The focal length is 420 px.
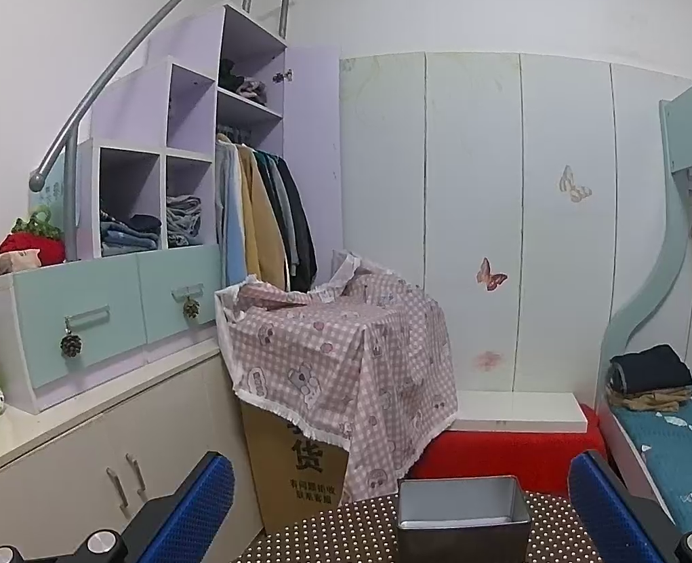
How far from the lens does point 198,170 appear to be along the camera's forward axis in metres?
1.330

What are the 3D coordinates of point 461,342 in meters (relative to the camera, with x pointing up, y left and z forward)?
(-0.255, -0.487, 1.711)

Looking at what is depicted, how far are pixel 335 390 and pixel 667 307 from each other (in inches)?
55.74

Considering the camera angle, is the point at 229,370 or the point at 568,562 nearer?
the point at 568,562

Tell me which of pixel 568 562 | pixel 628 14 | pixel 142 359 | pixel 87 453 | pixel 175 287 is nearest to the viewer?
pixel 568 562

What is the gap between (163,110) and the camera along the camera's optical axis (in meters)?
1.086

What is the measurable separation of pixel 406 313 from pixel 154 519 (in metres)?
1.312

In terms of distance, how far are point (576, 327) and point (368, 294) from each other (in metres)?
0.873

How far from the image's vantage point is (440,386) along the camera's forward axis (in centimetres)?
148.7

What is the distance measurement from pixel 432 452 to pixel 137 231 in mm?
1230

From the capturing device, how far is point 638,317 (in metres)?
1.421

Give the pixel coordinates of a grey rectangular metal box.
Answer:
(461, 523)

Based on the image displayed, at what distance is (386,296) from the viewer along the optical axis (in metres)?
1.508

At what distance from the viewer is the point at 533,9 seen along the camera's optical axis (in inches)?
56.87

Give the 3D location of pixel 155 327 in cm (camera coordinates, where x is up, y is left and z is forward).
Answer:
(-11.1, 52.7, 106.8)

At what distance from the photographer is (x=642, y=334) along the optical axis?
1.426 m

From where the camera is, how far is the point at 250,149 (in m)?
1.439

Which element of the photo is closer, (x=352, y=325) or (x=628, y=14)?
(x=352, y=325)
